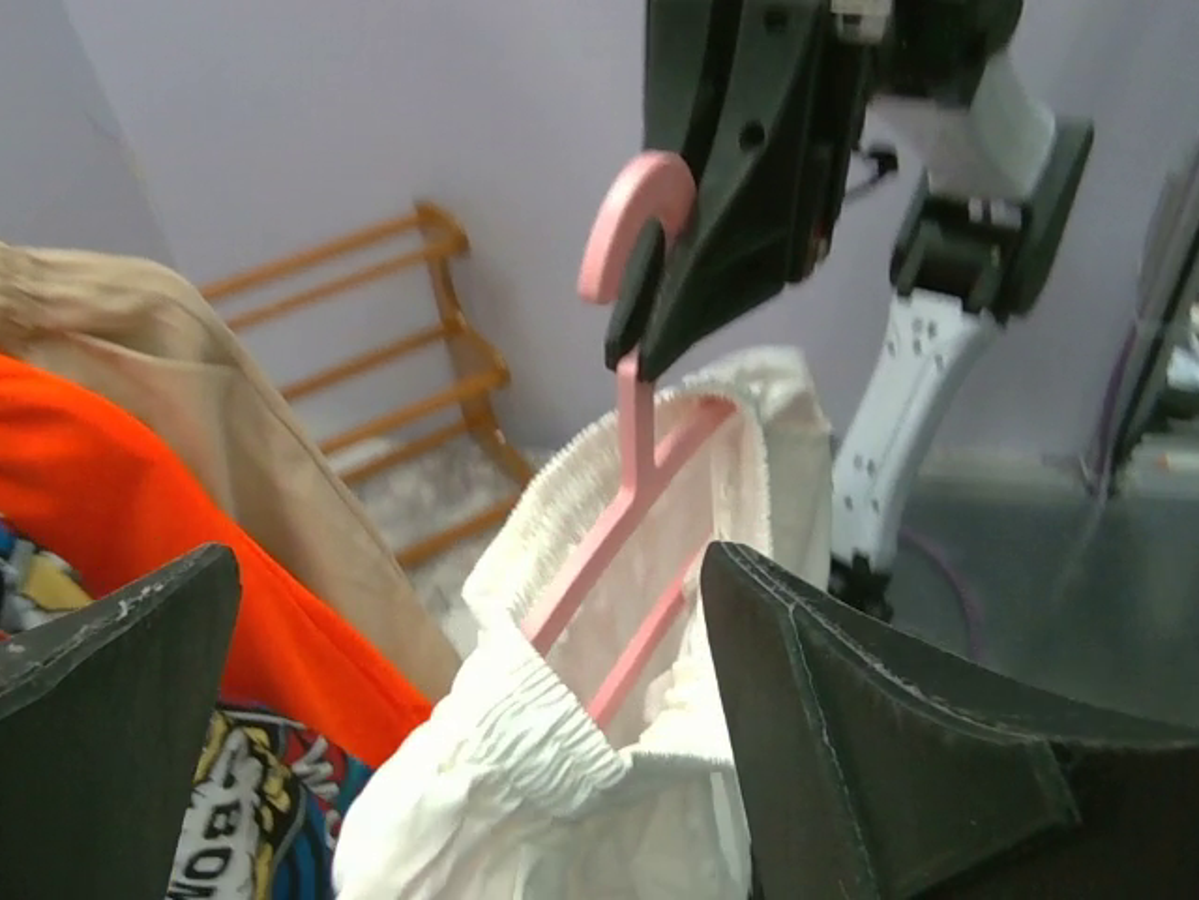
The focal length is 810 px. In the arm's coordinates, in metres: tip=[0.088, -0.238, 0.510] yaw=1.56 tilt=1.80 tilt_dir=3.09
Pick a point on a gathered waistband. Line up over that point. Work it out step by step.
Gathered waistband: at (553, 788)
Going straight down, the gripper lands: below the image
Gap right in the image ~ 0.004 m
Gap up in the image ~ 0.014 m
Image right, in the arm's axes = (cos(yaw), sin(yaw)) = (cos(1.56), sin(1.56)) = (0.011, 1.000)
Image up, in the arm's axes = (-sin(yaw), cos(yaw)) = (-1.000, 0.011)
Move = gap right * image right + gap up * image up = 0.004 * (0.011, 1.000) + 0.014 * (-1.000, 0.011) = (-0.014, 0.004) m
Target = tip + move = (0.088, -0.238) + (-0.014, 0.004) = (0.074, -0.234) m
Length of the move = sqrt((-0.014)**2 + 0.004**2) = 0.015 m
Lined up before moving (within 0.02 m)? 0.015 < 0.02, so yes
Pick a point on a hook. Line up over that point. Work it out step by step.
Hook: at (639, 209)
Going straight down, the gripper lands: below the image
Gap right in the image ~ 0.048 m
Gap up in the image ~ 0.120 m
Image right, in the arm's axes = (cos(yaw), sin(yaw)) = (cos(1.56), sin(1.56)) = (0.011, 1.000)
Image up, in the arm's axes = (-sin(yaw), cos(yaw)) = (-1.000, 0.011)
Move = gap right * image right + gap up * image up = 0.048 * (0.011, 1.000) + 0.120 * (-1.000, 0.011) = (-0.119, 0.049) m
Target = tip + move = (0.088, -0.238) + (-0.119, 0.049) = (-0.031, -0.189) m
Length of the move = sqrt((-0.119)**2 + 0.049**2) = 0.129 m
Lined up before moving (within 0.02 m)? 0.129 >= 0.02, so no
